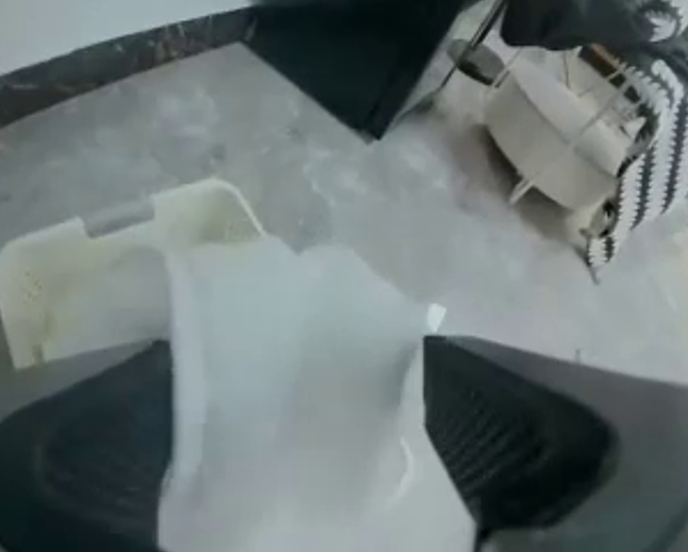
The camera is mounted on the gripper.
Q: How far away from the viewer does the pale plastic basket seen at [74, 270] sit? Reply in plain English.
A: The pale plastic basket seen at [74, 270] sits 11.6 inches from the camera.
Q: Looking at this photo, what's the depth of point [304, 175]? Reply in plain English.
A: The range from the camera to point [304, 175] is 23.9 inches.
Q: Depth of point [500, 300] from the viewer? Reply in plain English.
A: The distance from the camera to point [500, 300] comes out to 26.9 inches.
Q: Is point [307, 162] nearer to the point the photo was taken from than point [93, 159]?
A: no
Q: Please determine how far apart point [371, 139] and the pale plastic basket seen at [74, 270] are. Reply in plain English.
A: distance from point [371, 139] to the pale plastic basket seen at [74, 270] is roughly 24.8 inches
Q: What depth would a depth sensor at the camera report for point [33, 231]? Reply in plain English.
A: Point [33, 231] is at a depth of 14.5 inches.
